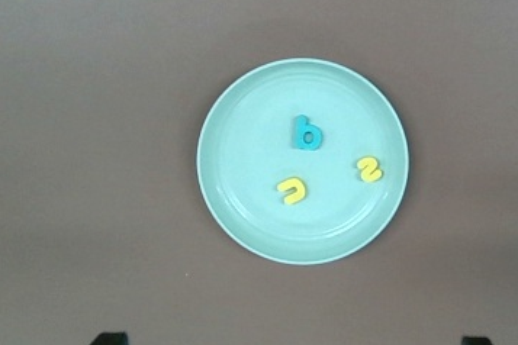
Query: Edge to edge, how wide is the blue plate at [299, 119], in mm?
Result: Just about 198 millimetres.
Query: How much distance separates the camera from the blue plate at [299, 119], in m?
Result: The depth is 0.538 metres.
